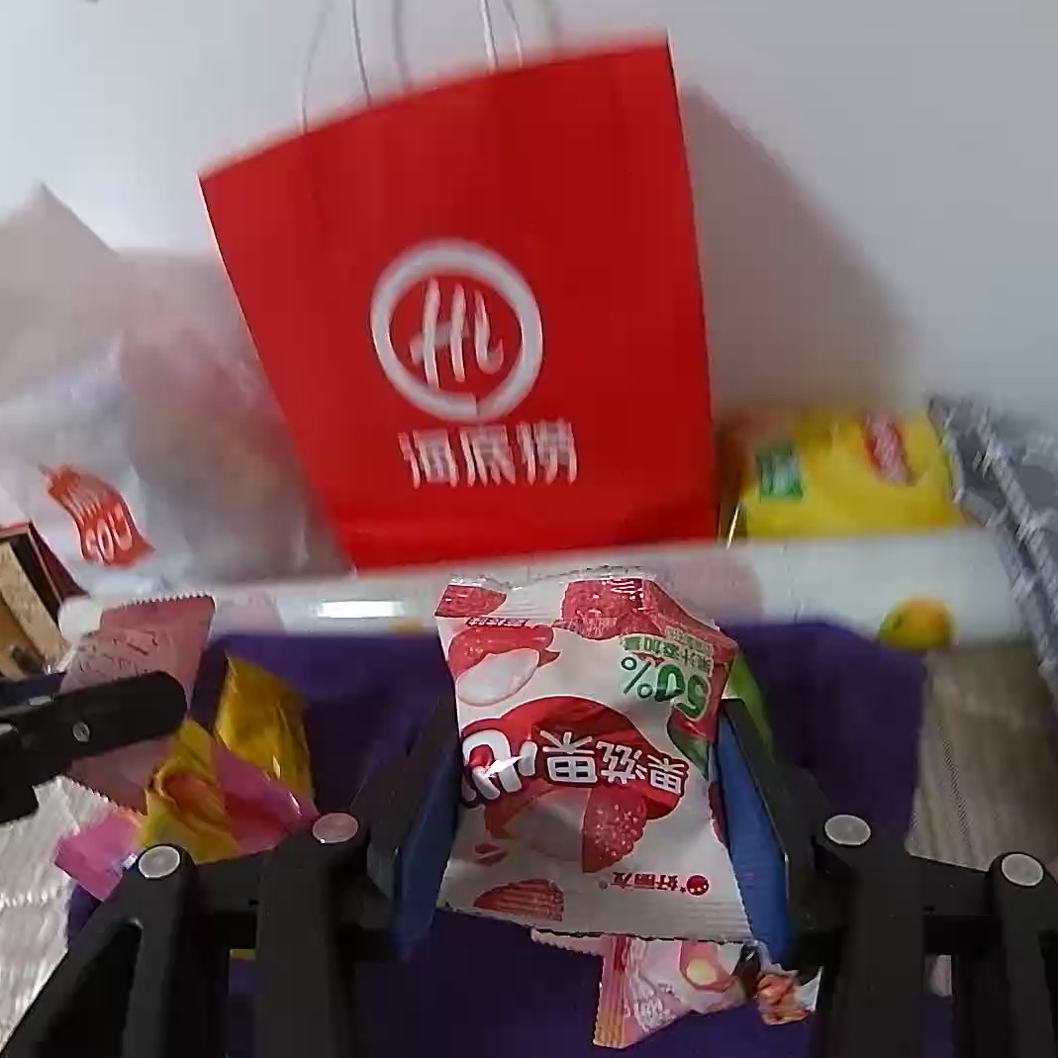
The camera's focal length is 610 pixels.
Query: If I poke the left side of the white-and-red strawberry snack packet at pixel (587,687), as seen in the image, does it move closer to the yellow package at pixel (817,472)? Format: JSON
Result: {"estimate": "yes"}
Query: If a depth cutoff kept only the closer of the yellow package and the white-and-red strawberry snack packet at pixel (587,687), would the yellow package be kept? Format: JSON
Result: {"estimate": "no"}
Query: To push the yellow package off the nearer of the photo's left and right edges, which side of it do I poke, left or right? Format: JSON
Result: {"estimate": "left"}
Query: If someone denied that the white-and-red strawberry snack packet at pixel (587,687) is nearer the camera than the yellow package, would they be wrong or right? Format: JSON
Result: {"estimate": "wrong"}
